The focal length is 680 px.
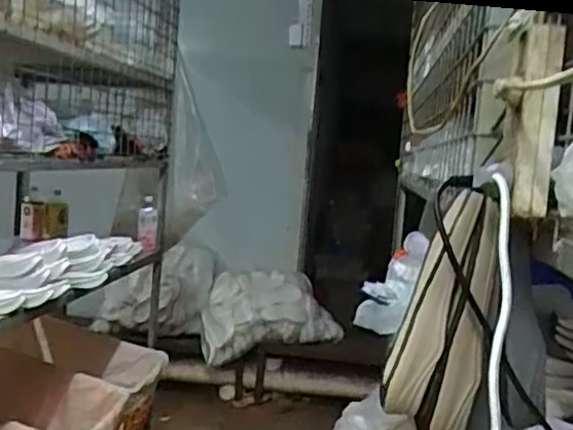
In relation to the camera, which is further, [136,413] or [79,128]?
[136,413]

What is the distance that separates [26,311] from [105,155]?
614mm

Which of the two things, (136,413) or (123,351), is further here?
(123,351)

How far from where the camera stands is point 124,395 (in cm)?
250.9

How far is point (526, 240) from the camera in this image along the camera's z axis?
64.6cm

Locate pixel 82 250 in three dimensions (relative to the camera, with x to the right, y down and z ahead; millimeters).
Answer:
(-612, 107, 2058)

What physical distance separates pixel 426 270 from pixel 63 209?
2.137 m

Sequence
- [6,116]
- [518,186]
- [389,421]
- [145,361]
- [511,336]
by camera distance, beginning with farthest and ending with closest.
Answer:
[145,361]
[389,421]
[6,116]
[511,336]
[518,186]

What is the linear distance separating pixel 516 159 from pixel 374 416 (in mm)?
2225

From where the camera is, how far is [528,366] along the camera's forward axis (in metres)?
0.685

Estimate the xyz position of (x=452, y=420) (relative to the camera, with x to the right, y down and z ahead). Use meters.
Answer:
(0.174, 0.215, 0.710)

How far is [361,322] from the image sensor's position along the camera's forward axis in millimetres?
1735

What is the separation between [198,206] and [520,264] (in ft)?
7.156

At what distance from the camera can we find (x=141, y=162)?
2.453m

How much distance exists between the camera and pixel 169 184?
2.748 meters

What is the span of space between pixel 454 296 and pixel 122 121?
1828mm

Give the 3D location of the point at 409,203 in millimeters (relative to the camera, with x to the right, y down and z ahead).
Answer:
(481, -46, 2645)

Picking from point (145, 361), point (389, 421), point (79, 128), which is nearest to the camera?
point (79, 128)

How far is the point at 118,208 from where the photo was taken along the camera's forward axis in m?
2.896

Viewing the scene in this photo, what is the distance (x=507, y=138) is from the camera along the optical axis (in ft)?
2.153

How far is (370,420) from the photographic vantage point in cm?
265.2

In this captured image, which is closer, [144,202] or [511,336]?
[511,336]

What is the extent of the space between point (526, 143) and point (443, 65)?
34.67 inches
